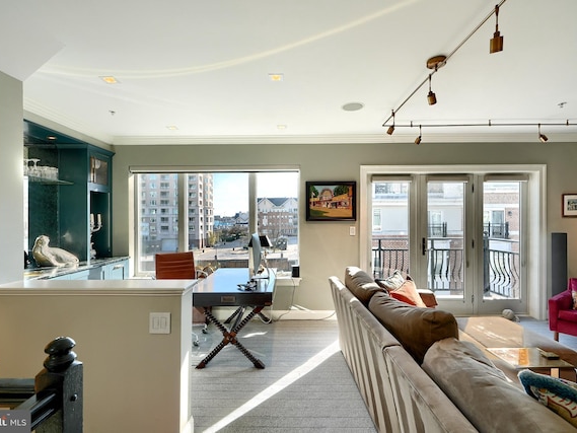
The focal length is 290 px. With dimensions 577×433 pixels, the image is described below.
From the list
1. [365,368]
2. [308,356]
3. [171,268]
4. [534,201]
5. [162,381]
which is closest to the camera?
[162,381]

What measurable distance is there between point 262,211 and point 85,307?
285cm

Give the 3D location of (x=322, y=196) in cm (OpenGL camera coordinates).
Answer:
(49, 29, -411)

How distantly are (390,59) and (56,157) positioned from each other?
12.8 ft

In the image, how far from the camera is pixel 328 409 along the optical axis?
217 cm

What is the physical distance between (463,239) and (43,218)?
218 inches

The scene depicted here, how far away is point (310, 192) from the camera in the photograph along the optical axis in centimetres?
411

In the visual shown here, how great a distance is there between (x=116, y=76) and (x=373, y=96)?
2285 millimetres

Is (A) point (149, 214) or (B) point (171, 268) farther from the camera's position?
(A) point (149, 214)

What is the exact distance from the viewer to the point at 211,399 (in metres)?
2.28

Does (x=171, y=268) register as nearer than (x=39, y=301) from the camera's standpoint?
No

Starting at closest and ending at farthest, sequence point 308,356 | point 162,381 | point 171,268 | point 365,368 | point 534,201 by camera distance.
point 162,381, point 365,368, point 308,356, point 171,268, point 534,201

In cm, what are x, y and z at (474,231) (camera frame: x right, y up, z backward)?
(269, -22, -425)

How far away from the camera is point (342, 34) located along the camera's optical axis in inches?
74.2

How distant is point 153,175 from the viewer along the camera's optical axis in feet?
14.3

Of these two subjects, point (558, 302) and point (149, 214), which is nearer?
point (558, 302)

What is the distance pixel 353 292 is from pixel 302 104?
192 cm

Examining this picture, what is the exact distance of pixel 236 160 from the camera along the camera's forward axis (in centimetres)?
414

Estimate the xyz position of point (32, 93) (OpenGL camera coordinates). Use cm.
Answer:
(-239, 115, -269)

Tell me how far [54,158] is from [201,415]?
3.43m

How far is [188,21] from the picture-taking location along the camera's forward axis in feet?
5.69

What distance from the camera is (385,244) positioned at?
4.31 metres

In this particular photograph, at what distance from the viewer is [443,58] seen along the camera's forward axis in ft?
6.98
